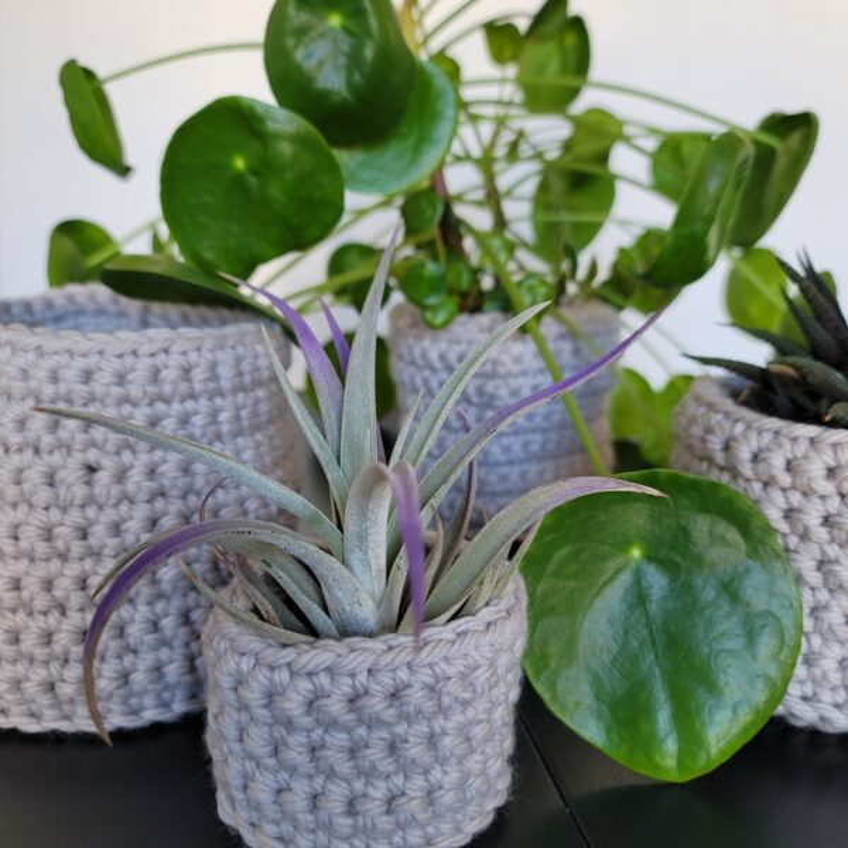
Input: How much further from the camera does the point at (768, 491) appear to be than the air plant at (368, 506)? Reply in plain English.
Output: The camera's distance to the point at (768, 491) is greater than its distance to the air plant at (368, 506) by 6.7 centimetres.
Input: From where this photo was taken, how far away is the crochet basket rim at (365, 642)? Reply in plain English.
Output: The distance from the camera to the crochet basket rim at (365, 642) is 35.9 centimetres.
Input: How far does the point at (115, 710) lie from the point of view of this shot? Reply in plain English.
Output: Looking through the camera, the point at (115, 710) is about 42.8 centimetres away.
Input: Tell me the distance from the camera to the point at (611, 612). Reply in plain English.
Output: The camera's distance to the point at (611, 612) comes out to 40.8 centimetres.
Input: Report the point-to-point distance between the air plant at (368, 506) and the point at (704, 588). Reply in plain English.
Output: The air plant at (368, 506) and the point at (704, 588) sit about 11.0 centimetres from each other.
